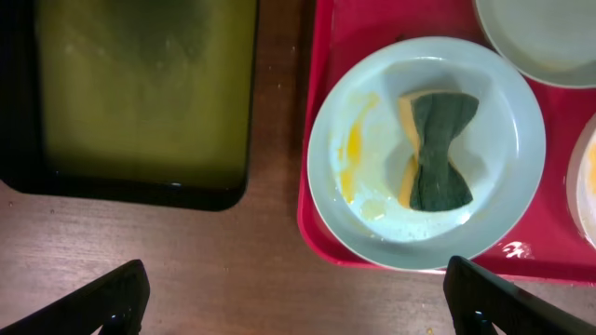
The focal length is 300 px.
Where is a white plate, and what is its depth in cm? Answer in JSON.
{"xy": [406, 238], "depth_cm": 27.1}
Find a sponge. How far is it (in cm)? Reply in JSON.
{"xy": [438, 112], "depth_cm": 21.7}
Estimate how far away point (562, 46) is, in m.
0.24
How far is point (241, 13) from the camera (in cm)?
23.6
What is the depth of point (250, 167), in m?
0.26
